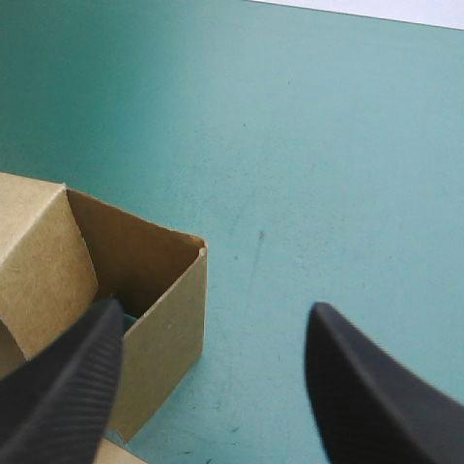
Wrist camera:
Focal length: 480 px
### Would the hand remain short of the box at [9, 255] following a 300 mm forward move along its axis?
No

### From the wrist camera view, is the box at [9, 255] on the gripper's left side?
Yes

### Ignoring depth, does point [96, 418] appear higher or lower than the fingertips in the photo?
Lower

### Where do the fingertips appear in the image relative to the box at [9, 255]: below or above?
Below

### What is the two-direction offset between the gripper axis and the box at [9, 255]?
113 mm to the left / 46 mm down

